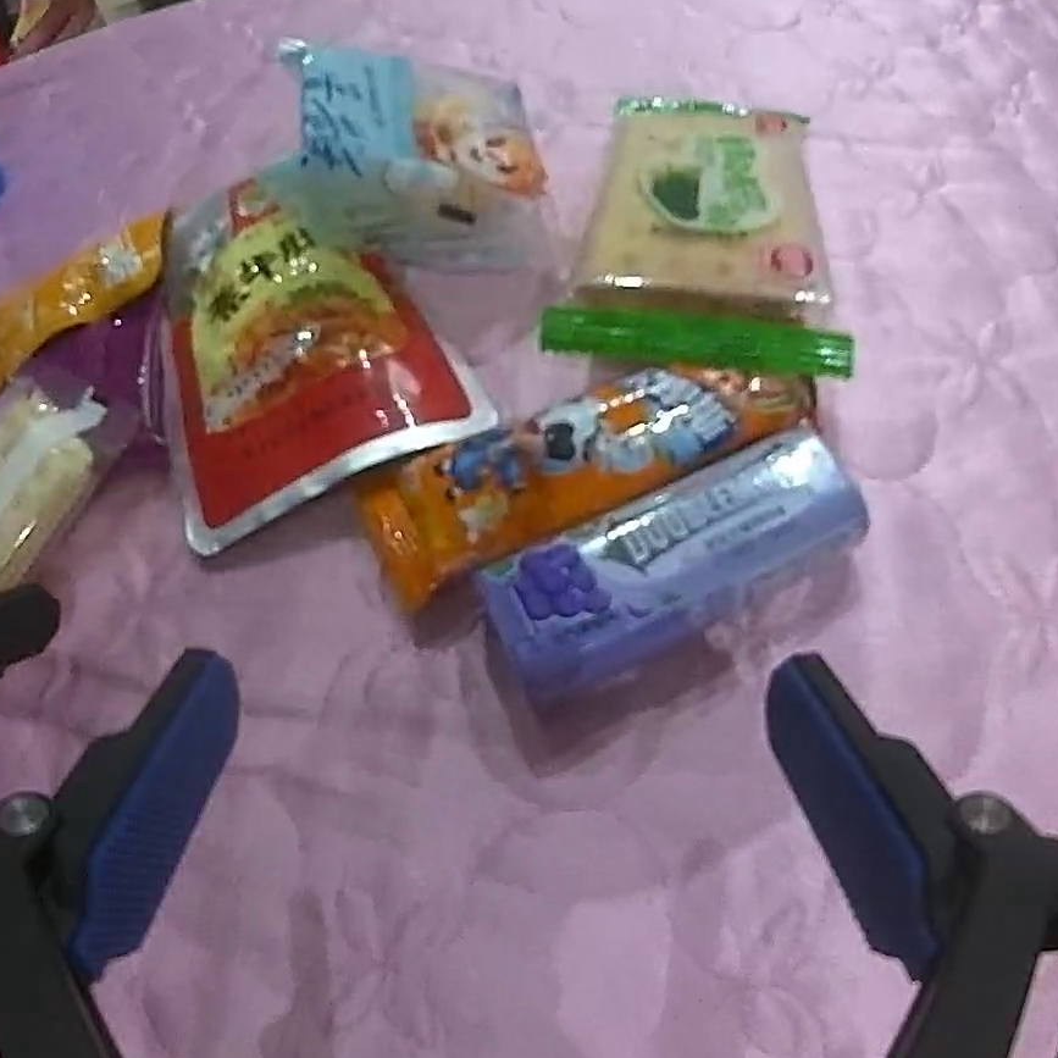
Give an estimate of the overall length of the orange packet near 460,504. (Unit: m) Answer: 0.087
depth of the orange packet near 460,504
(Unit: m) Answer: 0.156
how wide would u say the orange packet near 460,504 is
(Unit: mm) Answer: 25
